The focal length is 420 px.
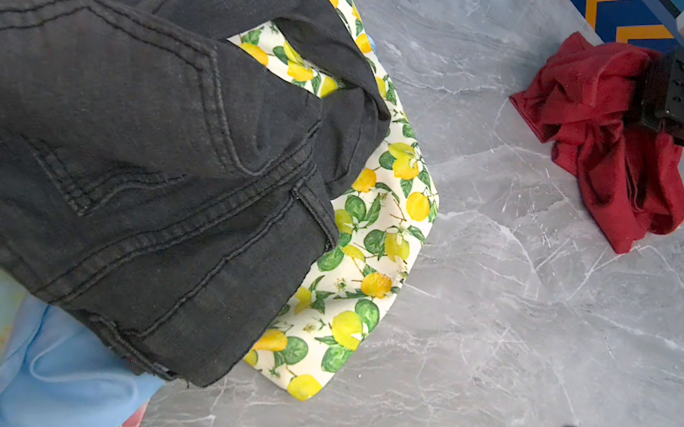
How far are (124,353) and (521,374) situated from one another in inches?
11.38

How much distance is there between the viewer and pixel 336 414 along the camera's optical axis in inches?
11.49

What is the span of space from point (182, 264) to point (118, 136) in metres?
0.071

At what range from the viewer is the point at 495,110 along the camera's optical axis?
0.472 m

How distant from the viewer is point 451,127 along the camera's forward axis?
44.2 cm

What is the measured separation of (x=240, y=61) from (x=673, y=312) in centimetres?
47.4

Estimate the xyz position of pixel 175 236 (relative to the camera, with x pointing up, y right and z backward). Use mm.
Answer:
(-12, -89, -241)

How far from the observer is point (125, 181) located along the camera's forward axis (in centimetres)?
23.9

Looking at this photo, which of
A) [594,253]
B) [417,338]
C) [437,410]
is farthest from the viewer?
[594,253]

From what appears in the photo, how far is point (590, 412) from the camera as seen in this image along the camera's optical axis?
33.0 cm

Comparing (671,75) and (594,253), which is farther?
(594,253)

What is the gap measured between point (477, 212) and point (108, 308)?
310 mm

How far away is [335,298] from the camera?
0.301 m

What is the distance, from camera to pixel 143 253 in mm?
226

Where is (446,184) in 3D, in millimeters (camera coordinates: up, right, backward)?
(27, 105, -405)

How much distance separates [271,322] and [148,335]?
7.0 centimetres

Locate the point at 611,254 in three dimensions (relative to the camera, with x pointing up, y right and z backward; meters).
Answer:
(-0.041, 0.291, -0.415)

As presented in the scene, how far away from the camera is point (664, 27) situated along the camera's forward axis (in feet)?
1.936

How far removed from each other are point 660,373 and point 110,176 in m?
0.473

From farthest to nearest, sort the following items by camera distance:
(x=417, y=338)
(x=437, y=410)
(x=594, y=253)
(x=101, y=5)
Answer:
(x=594, y=253)
(x=417, y=338)
(x=437, y=410)
(x=101, y=5)

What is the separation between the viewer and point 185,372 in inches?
9.48

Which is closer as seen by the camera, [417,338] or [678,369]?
[417,338]
